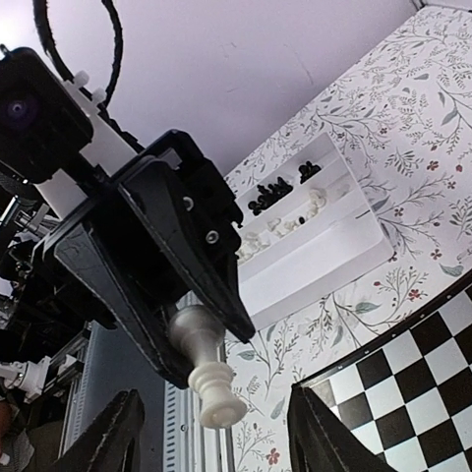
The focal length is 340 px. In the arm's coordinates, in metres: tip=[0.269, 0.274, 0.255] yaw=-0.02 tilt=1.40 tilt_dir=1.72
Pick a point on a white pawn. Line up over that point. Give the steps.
White pawn: at (195, 333)
Where the gripper would land: (213, 405)
Gap right in the image ≈ 0.006 m (measured parallel to the ground, though from here the point appears left of the landing spot)
Gap up in the image ≈ 0.018 m
Image right, in the arm's axes = (cos(yaw), sin(yaw)) = (cos(-0.02), sin(-0.02)) = (1.000, -0.020)
Image up, in the arm's axes = (-sin(yaw), cos(yaw)) = (0.020, 1.000)
Move = gap right * image right + gap up * image up = 0.006 * (1.000, -0.020) + 0.018 * (0.020, 1.000) = (0.006, 0.018) m
Target = tip + move = (0.269, 0.274) + (0.006, 0.018) = (0.275, 0.292) m
Length of the move = sqrt(0.006^2 + 0.018^2) = 0.019 m
Lined up before the move (within 0.02 m)? 0.019 < 0.02, so yes
